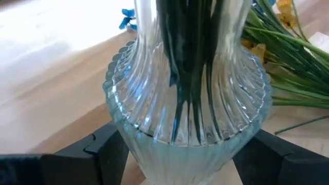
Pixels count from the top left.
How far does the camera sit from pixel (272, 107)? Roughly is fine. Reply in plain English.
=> Close to 17 centimeters.
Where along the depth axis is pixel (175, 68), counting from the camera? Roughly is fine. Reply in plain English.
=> I'd estimate 6 centimeters.
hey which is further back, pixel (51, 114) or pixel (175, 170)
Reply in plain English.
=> Pixel (51, 114) is more distant.
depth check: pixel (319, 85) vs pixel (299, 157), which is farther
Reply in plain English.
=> It's pixel (319, 85).
